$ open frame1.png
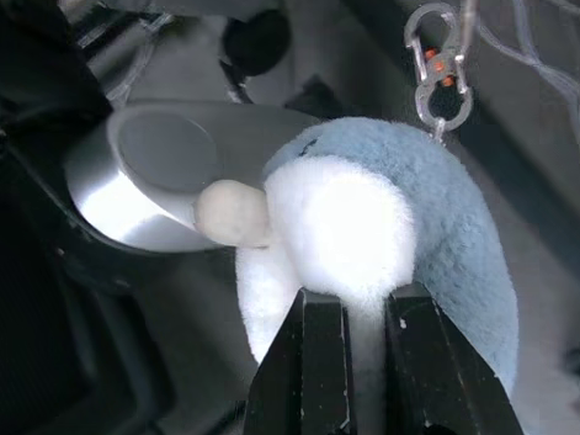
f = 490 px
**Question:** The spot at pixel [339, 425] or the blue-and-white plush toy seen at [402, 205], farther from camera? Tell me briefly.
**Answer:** The blue-and-white plush toy seen at [402, 205] sits farther back.

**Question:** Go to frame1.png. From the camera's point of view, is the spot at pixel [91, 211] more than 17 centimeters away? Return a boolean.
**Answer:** true

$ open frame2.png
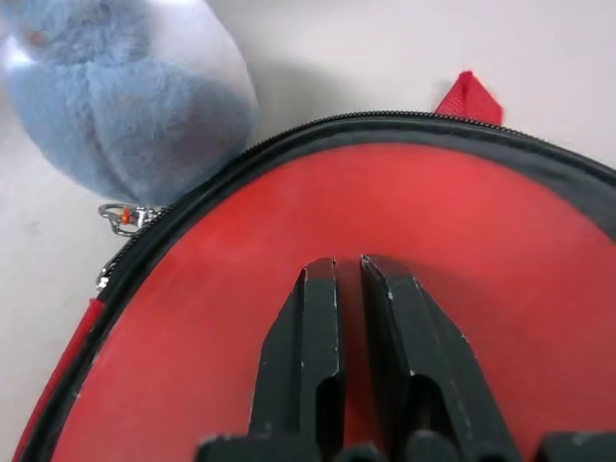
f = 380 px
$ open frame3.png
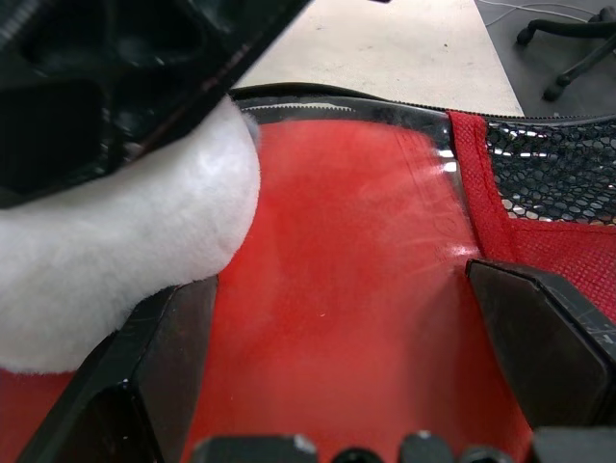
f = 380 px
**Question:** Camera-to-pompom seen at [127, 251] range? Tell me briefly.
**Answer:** It's roughly 6.9 centimeters from the lens.

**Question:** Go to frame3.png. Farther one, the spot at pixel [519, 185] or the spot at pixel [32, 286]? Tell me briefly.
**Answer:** The more distant is the spot at pixel [519, 185].

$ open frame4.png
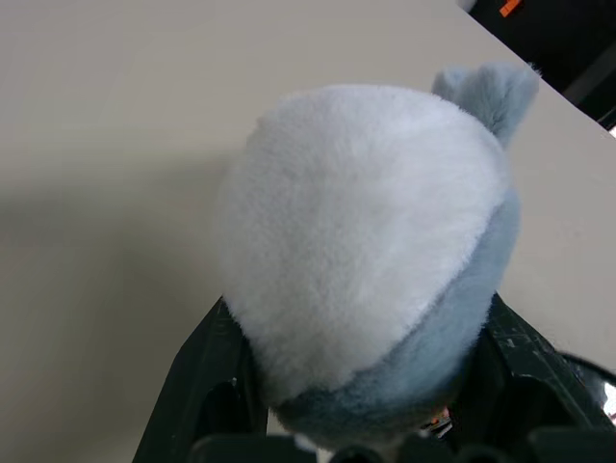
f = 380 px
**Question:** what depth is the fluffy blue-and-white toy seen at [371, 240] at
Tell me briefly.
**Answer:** Around 6.0 centimeters.

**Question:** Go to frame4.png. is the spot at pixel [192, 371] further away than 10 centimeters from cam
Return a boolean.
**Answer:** false

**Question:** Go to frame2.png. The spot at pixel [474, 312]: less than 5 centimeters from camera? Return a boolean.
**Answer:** false

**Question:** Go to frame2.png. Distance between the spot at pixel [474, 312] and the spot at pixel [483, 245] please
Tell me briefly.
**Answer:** roughly 1.9 centimeters

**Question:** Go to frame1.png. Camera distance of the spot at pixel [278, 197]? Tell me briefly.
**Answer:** About 9.8 centimeters from the camera.

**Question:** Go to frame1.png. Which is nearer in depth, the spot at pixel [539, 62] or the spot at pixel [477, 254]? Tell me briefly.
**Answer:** That's the spot at pixel [477, 254].

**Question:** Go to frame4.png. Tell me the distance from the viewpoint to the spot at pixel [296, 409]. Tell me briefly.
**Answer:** Roughly 6.7 centimeters from the viewpoint.

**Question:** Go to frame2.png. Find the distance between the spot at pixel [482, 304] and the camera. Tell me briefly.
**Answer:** Roughly 9.5 centimeters.

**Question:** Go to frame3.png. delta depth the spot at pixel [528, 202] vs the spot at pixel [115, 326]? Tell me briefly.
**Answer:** Close to 4.3 centimeters.

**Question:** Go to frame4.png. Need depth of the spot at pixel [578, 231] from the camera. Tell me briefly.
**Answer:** About 27.6 centimeters from the camera.

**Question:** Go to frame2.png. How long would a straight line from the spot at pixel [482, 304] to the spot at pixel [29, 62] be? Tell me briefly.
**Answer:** About 13.1 centimeters apart.

